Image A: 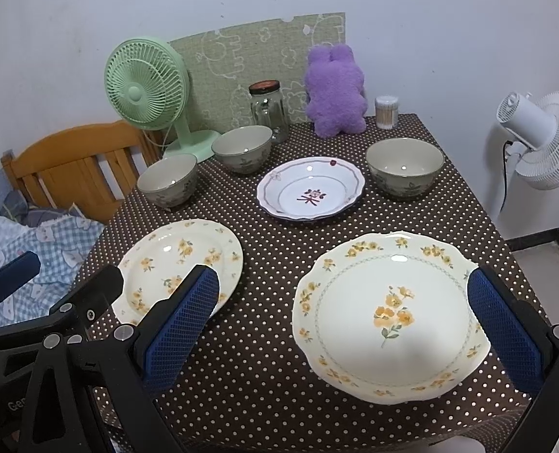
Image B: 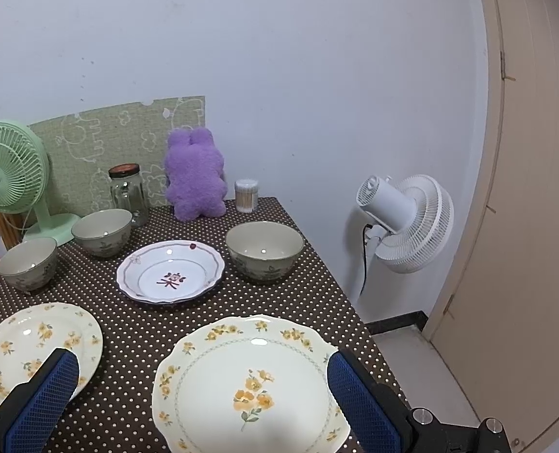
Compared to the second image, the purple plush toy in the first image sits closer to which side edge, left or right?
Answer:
Right.
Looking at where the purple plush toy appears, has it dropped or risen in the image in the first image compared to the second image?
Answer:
Risen.
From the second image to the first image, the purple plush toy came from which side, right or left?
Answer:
Left.
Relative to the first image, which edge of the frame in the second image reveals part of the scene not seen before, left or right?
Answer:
Right.
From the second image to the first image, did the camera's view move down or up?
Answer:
Down.
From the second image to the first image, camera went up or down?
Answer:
Down.
